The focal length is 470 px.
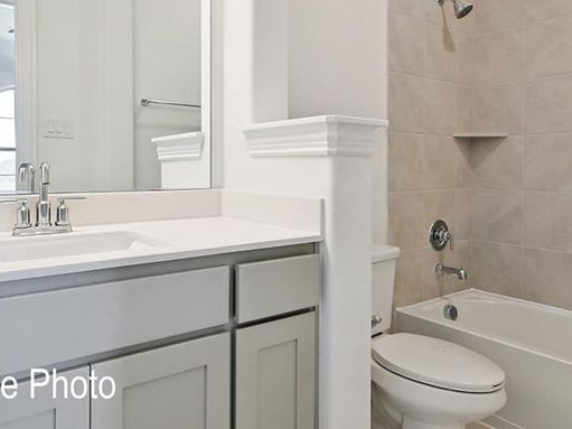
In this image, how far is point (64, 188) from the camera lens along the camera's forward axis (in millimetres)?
1396

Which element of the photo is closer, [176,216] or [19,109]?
[19,109]

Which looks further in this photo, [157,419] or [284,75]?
[284,75]

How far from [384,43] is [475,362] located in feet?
4.59

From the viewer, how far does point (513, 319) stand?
247 cm

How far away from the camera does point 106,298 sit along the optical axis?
37.3 inches

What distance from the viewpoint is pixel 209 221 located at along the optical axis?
1.58 m

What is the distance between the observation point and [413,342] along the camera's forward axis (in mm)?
1850

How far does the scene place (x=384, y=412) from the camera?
75.3 inches

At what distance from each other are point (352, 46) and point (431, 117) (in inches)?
25.3

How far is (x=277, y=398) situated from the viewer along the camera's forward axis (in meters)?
1.25

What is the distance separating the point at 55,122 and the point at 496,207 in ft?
7.27

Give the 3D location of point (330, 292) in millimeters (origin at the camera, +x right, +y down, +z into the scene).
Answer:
(121, 213, 1332)

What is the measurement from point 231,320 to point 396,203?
1.33m

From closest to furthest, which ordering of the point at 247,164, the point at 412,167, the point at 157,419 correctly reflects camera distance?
the point at 157,419 → the point at 247,164 → the point at 412,167

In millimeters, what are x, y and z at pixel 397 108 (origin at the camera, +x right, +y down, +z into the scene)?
(534, -518, 2234)

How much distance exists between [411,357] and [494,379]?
10.3 inches

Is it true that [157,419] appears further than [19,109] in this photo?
No

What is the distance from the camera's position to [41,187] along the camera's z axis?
4.24ft

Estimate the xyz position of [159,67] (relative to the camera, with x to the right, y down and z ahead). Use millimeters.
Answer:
(-452, -524, 1590)

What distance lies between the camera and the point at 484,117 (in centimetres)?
260

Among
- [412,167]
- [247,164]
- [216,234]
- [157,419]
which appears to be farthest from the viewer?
[412,167]

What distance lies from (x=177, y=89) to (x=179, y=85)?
2cm
